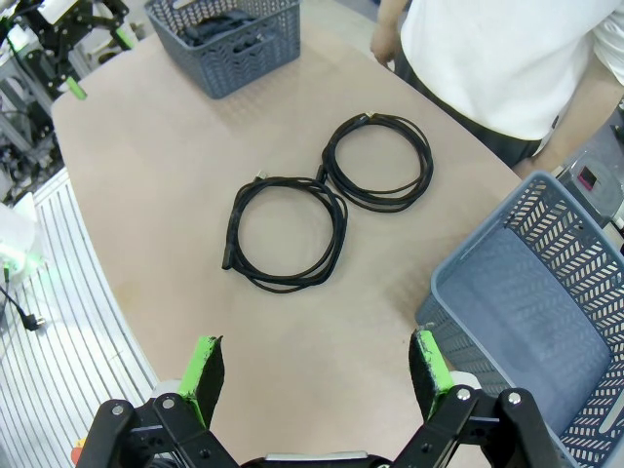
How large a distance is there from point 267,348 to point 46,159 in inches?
81.43

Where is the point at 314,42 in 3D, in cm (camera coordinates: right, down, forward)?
(0.4, -40.9, 64.7)

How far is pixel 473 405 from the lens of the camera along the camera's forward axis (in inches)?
3.35

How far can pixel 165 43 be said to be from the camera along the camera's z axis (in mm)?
607

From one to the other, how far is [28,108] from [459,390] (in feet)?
7.61

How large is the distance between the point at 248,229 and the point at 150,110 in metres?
0.34

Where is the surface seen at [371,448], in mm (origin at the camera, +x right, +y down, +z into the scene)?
(69, 242, 357)

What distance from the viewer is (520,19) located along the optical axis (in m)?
0.36

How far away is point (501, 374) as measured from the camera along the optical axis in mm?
269

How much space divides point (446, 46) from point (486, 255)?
34.4 centimetres

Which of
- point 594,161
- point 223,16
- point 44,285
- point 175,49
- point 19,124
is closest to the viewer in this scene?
point 175,49

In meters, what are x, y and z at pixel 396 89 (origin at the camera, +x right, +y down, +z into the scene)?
(0.150, -0.271, 0.578)

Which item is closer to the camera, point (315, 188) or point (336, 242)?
point (336, 242)

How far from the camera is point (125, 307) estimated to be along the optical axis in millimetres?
444

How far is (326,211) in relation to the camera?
48.6cm

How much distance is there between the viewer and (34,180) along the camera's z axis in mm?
1650

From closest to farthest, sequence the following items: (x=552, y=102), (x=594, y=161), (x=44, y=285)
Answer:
1. (x=552, y=102)
2. (x=44, y=285)
3. (x=594, y=161)

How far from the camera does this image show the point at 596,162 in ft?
3.44

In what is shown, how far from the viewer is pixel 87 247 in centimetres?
64.4

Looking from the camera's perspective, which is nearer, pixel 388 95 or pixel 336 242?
pixel 336 242

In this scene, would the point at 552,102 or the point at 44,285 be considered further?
the point at 44,285

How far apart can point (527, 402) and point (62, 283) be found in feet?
2.62

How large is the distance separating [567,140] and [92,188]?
865mm
